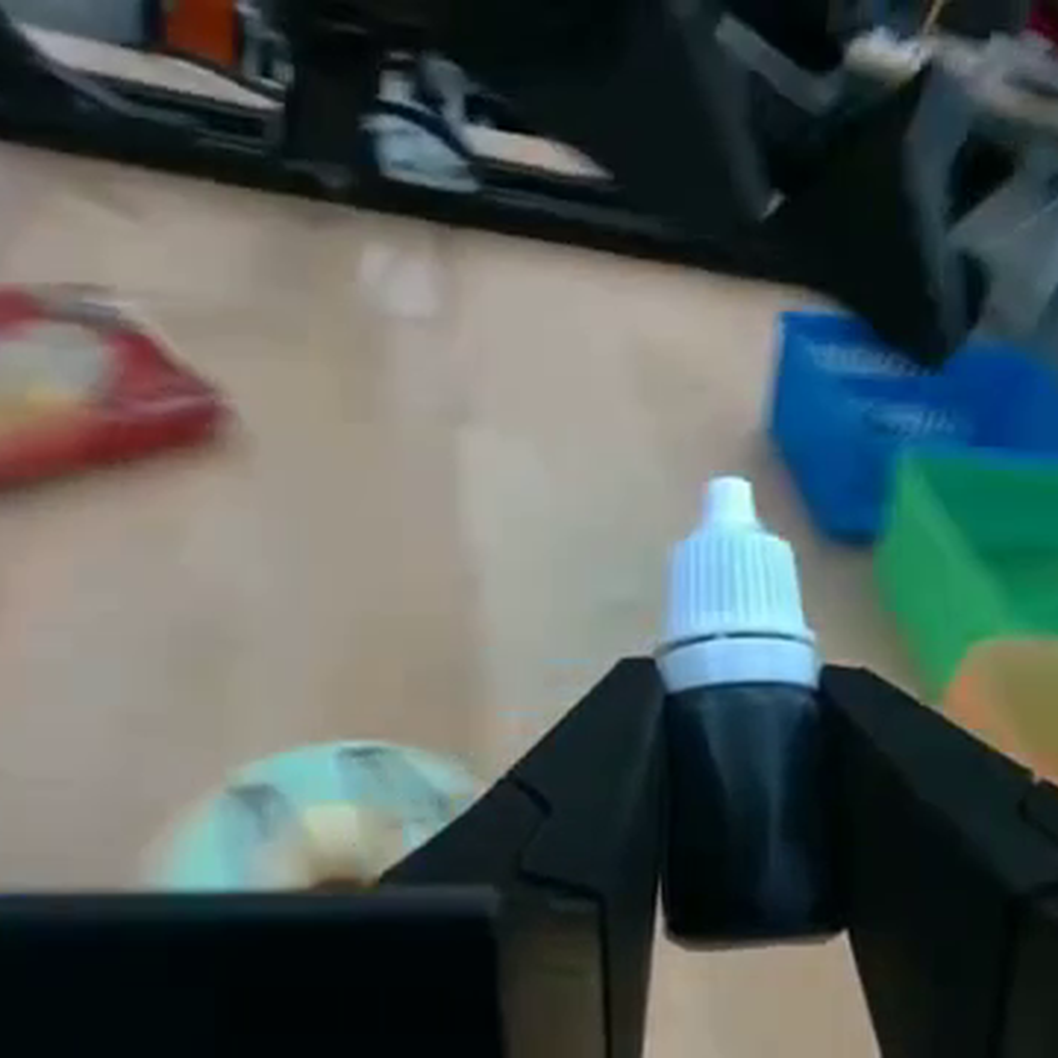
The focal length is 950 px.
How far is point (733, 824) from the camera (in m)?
0.09
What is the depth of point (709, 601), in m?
0.10
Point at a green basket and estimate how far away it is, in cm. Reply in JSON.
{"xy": [1033, 548], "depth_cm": 42.5}
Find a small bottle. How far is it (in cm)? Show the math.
Position in the image: (750, 891)
Opposite edges: (666, 713), (819, 710)
Span in pixels = √((819 − 666)² + (713 − 710)²) = 153 px
Real span ≈ 1.5 cm
Depth = focal length × real span / span in pixels = 950 × 1.5 / 153 = 9.3 cm
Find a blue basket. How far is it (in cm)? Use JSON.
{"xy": [1000, 415], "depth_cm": 49.9}
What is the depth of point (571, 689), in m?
0.31
